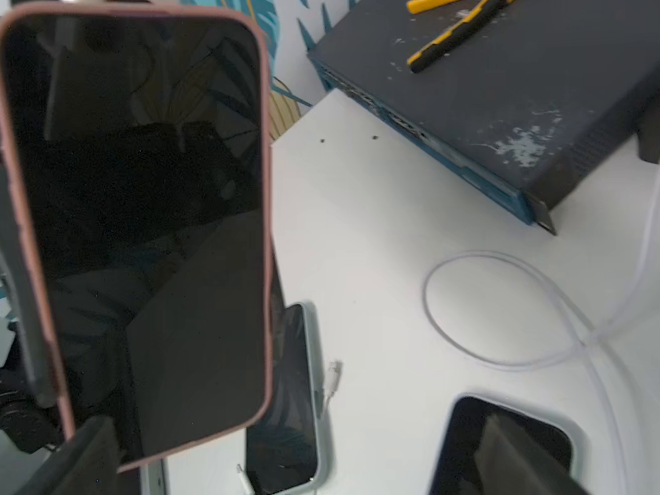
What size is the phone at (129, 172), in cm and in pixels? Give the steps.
Real size ~ 14.6 cm
Opposite edges: (126, 3), (135, 466)
Apparent size = sqrt((135 - 126)**2 + (466 - 3)**2) = 463 px
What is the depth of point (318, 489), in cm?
31.1
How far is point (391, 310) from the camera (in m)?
0.367
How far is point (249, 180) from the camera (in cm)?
13.7
